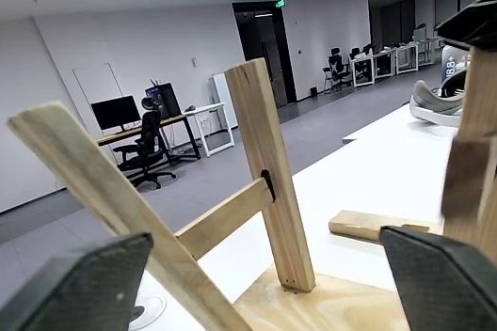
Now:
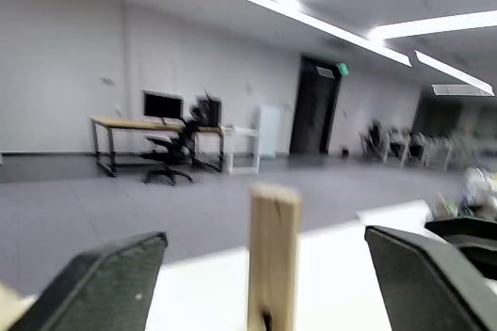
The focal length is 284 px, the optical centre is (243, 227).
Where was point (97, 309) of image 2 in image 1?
on the gripper
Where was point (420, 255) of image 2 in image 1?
on the gripper
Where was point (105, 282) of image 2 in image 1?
on the gripper
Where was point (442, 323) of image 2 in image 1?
on the gripper
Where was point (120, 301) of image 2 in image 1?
on the gripper
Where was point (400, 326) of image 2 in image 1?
on the gripper
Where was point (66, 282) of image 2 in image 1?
on the gripper
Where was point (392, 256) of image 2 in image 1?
on the gripper
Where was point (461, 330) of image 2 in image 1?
on the gripper
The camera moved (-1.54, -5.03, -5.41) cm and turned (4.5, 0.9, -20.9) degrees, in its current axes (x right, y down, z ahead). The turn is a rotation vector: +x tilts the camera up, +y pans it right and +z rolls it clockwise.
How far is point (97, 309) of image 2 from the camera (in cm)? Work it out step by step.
Match in image 1: it moves with the camera, so can't triangulate
Depth ≈ 6.0 cm
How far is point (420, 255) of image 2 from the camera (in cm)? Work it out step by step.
Match in image 1: it moves with the camera, so can't triangulate
Depth ≈ 6.8 cm
